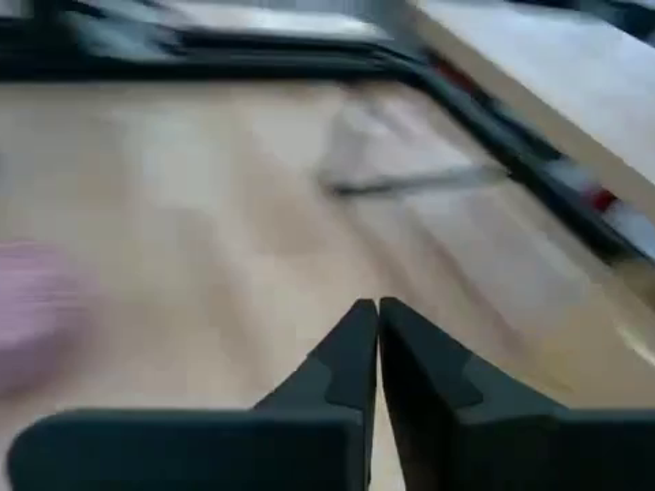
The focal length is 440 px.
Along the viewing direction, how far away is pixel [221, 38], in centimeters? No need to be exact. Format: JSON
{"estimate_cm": 47}

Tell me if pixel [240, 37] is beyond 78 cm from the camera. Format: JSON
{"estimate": false}

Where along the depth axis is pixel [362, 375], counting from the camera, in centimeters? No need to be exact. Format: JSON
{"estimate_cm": 7}

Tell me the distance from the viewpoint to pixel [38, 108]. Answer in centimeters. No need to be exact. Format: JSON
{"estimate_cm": 35}

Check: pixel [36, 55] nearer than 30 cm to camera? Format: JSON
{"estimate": false}

